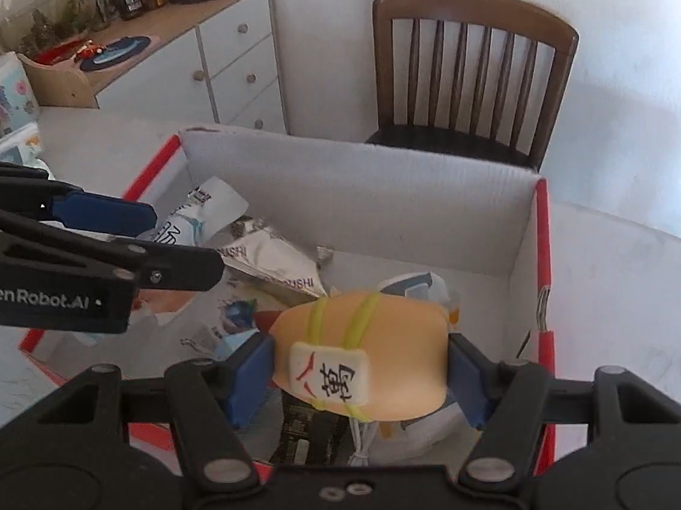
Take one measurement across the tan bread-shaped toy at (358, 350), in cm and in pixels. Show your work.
Actual size ≈ 4.1 cm
Edge pixels: (357, 418), (359, 292)
Apparent size = √((359 - 357)² + (418 - 292)²) = 126 px
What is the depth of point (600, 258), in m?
0.367
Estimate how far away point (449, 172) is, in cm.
29.6
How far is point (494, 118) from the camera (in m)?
1.021
